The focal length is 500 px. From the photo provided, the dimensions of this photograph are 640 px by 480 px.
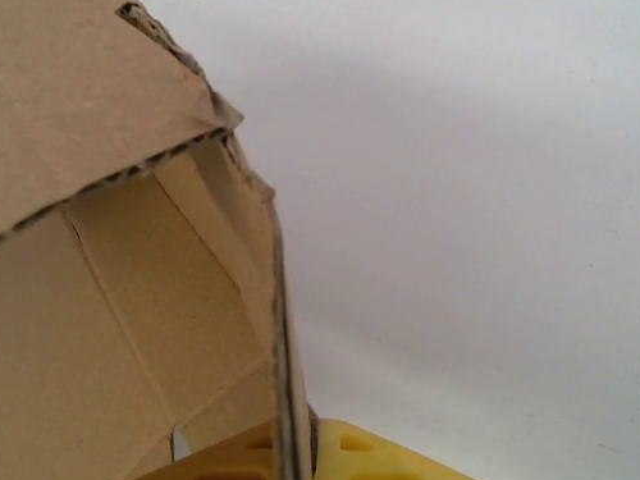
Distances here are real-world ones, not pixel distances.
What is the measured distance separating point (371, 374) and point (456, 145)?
0.144 m

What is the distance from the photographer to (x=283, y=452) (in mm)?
76

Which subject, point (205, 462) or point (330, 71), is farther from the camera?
point (330, 71)

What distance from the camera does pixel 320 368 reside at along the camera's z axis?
0.806ft

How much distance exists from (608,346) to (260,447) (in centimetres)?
21.2

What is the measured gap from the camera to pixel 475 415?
0.226 meters

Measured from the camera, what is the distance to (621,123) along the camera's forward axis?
0.950 ft

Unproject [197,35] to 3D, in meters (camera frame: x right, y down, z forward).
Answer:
(-0.091, -0.152, 0.375)

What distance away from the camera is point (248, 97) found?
0.338m

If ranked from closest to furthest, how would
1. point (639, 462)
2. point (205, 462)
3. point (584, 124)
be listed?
point (205, 462) → point (639, 462) → point (584, 124)

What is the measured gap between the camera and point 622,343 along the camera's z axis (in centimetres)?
23.2

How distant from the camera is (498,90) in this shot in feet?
1.025

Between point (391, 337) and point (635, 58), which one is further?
point (635, 58)

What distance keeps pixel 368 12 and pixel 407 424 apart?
0.919ft

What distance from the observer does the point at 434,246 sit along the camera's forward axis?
0.882 feet

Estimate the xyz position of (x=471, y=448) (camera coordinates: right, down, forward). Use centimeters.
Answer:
(6.8, 9.3, 22.0)

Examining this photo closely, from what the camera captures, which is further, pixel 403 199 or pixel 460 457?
pixel 403 199

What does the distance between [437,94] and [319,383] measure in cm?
19.3

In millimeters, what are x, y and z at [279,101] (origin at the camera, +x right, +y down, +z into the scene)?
(-27, -91, 332)

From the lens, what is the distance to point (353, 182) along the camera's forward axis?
29.5 cm

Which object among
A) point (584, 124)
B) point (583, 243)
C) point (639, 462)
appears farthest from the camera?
point (584, 124)

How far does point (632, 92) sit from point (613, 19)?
0.203 feet

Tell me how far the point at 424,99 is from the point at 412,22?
71mm
